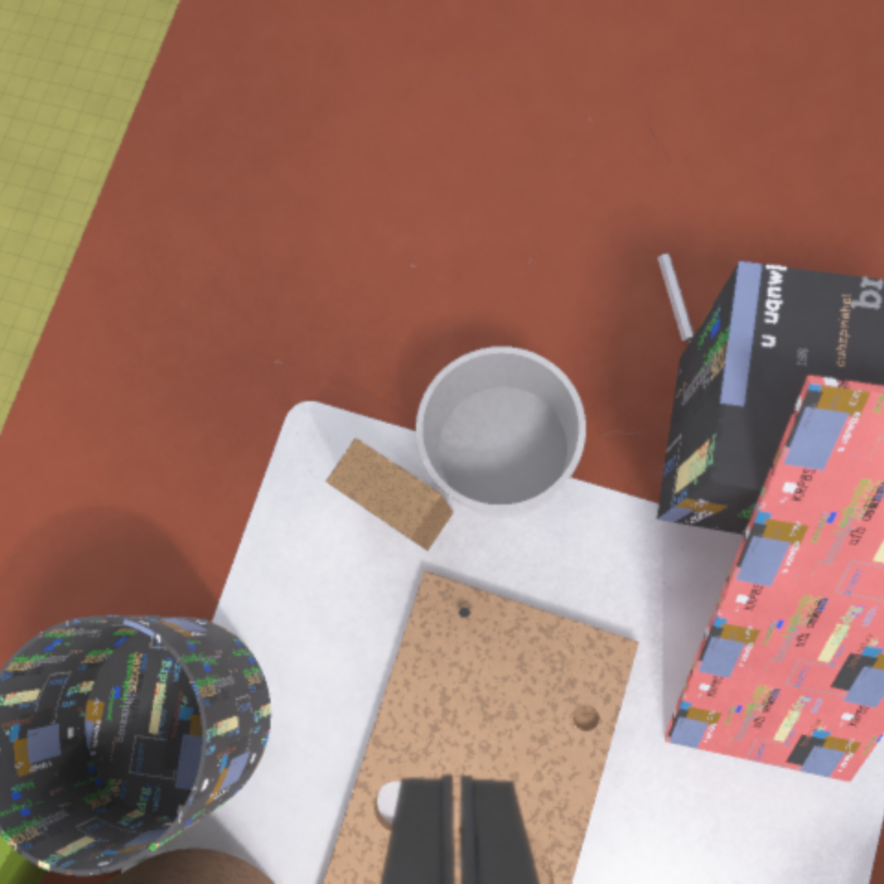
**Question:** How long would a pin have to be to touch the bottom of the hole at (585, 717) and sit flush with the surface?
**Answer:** 0.006 meters

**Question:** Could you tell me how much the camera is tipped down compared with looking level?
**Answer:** 77 degrees

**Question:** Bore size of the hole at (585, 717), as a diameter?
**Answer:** 0.011 meters

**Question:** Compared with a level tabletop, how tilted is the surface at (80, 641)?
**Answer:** 90 degrees

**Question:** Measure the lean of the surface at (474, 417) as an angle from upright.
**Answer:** 90 degrees

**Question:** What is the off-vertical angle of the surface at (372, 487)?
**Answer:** 90 degrees

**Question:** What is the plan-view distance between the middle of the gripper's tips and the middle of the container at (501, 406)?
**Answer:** 0.102 meters

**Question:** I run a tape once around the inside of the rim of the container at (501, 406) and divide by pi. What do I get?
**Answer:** 0.065 meters

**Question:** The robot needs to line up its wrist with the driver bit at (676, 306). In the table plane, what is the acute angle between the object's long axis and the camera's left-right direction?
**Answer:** 78 degrees

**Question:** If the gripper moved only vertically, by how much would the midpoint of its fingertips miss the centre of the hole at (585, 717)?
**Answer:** 0.040 meters

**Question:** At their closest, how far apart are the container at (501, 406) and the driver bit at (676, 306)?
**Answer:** 0.068 meters

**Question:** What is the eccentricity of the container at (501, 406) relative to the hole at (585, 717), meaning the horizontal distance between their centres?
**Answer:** 0.124 meters

